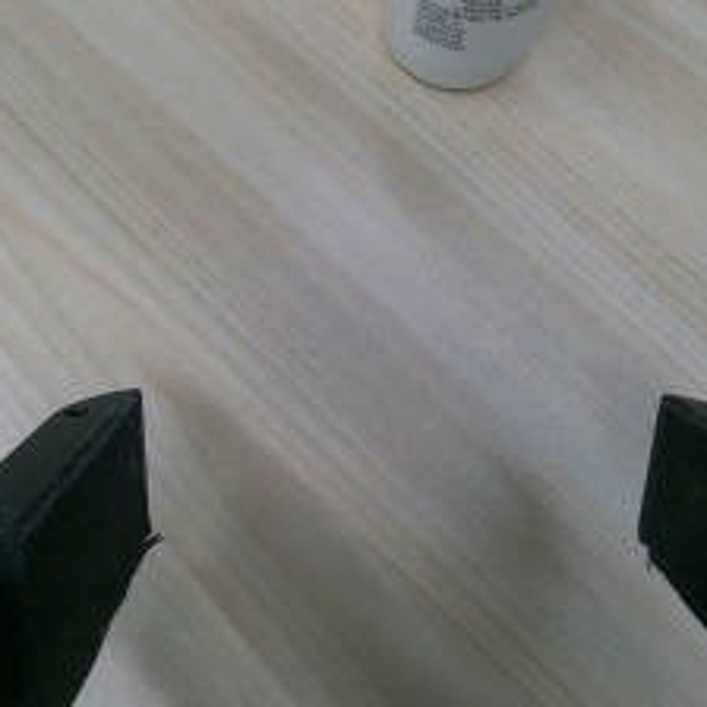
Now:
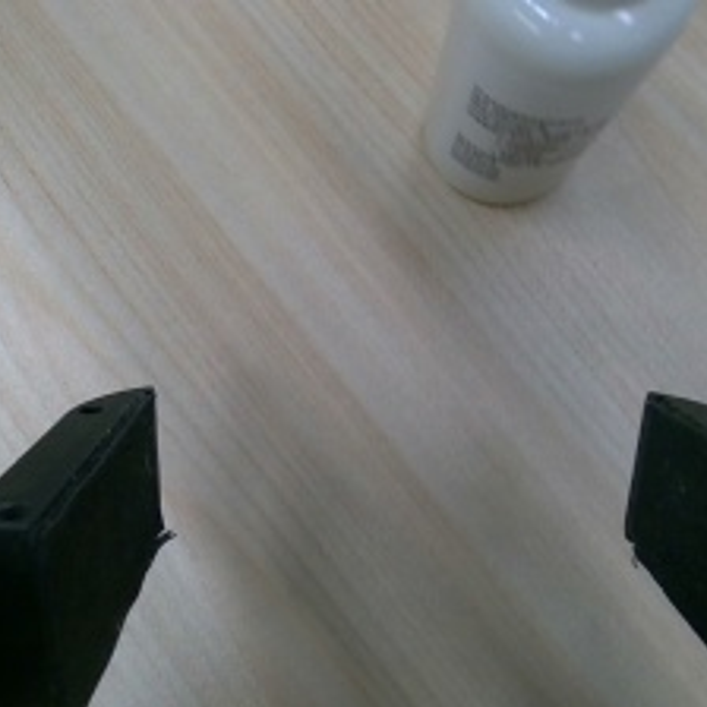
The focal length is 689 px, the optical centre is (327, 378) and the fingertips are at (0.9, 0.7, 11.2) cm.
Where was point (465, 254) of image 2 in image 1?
[442, 138]
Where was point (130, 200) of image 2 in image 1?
[105, 121]
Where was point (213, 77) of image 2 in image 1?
[175, 8]
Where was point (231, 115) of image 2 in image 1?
[197, 38]
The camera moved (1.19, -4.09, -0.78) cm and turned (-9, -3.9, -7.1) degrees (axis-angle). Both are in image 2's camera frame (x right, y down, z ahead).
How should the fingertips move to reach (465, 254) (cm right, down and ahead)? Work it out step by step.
In image 1: (442, 138)
Lens distortion: small
Without the rotation = (442, 138) rotated by (9, 3.9, 7.1) degrees = (539, 25)
Disparity in y = 25 − 254 = -229 px
Pixels from centre = 25 − 378 = -353 px
Depth = (focal length × move down − pixels from centre × move ahead) ÷ disparity = (689 × (-4.09) − (-353) × (-0.78)) ÷ (-229) = (-2818.01 − 275.34) ÷ (-229) = -3093.35 ÷ (-229) = 13.5 cm
Right of the camera = (x − centre x) × depth ÷ focal length = (465 − 327) × 13.5 ÷ 689 = 2.7 cm
Down from the camera = (y − centre y) × depth ÷ focal length = (254 − 378) × 13.5 ÷ 689 = -2.4 cm
From the fingertips = (right, down, depth) − fingertips = (2.7, -2.4, 13.5) − (0.9, 0.7, 11.2) = (1.8, -3.1, 2.3) cm
Would closing now pinch that exact spot? no
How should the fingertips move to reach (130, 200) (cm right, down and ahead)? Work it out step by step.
In image 1: (105, 121)
Lens distortion: small
Without the rotation = (105, 121) rotated by (9, 3.9, 7.1) degrees = (183, -30)
Disparity in y = -30 − 200 = -230 px
Pixels from centre = -30 − 378 = -408 px
Depth = (focal length × move down − pixels from centre × move ahead) ÷ disparity = (689 × (-4.09) − (-408) × (-0.78)) ÷ (-230) = (-2818.01 − 318.24) ÷ (-230) = -3136.25 ÷ (-230) = 13.6 cm
Right of the camera = (x − centre x) × depth ÷ focal length = (130 − 327) × 13.6 ÷ 689 = -3.9 cm
Down from the camera = (y − centre y) × depth ÷ focal length = (200 − 378) × 13.6 ÷ 689 = -3.5 cm
From the fingertips = (right, down, depth) − fingertips = (-3.9, -3.5, 13.6) − (0.9, 0.7, 11.2) = (-4.8, -4.2, 2.4) cm
Would closing now pinch that exact spot? no
